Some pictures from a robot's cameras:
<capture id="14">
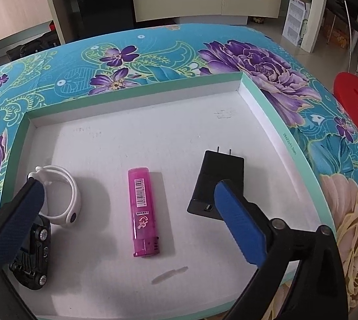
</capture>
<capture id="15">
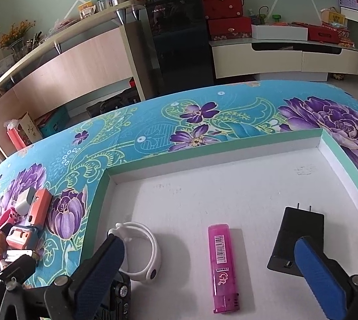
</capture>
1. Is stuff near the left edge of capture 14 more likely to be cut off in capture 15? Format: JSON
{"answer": "no"}
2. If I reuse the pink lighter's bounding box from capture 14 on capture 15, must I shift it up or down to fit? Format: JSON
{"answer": "down"}
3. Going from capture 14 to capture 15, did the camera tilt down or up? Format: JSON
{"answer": "up"}
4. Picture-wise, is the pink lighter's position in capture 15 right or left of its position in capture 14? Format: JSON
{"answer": "right"}
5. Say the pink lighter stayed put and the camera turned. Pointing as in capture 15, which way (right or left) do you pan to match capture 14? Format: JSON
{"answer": "right"}
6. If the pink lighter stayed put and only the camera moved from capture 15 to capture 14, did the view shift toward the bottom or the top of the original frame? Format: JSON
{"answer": "the bottom"}
